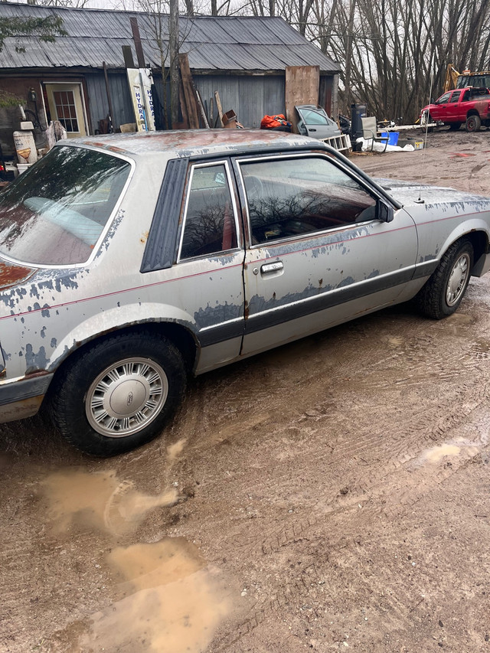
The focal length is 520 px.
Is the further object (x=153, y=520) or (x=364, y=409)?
(x=364, y=409)

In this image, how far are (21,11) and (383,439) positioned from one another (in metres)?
17.5

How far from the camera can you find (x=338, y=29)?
28797mm

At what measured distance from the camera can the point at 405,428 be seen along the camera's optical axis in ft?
10.5

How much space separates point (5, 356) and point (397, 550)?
78.8 inches

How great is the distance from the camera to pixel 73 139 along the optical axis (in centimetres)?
355

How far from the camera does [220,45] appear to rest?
663 inches

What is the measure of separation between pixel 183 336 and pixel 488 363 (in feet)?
7.86

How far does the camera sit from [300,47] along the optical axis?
18141mm

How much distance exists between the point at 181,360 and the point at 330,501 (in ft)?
3.72

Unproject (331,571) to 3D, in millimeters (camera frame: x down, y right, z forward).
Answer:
(1073, 377, 2260)

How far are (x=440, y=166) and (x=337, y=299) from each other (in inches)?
470

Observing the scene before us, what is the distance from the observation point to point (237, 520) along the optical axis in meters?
2.54

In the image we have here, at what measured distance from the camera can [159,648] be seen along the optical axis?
1.96 m

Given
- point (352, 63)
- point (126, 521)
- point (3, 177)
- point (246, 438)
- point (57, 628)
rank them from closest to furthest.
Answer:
point (57, 628) < point (126, 521) < point (246, 438) < point (3, 177) < point (352, 63)

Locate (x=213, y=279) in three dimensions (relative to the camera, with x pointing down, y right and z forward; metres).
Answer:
(-0.27, -0.18, 2.95)

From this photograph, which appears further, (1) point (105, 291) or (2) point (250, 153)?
(2) point (250, 153)

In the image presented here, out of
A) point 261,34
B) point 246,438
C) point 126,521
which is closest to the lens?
point 126,521

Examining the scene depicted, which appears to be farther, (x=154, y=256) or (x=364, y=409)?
(x=364, y=409)

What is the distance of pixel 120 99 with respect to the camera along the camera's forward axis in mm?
14641

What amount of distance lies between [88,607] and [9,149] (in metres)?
13.8

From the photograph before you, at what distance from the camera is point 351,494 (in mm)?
2697

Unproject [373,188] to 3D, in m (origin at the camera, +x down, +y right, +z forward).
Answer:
(-1.00, 0.93, 3.74)
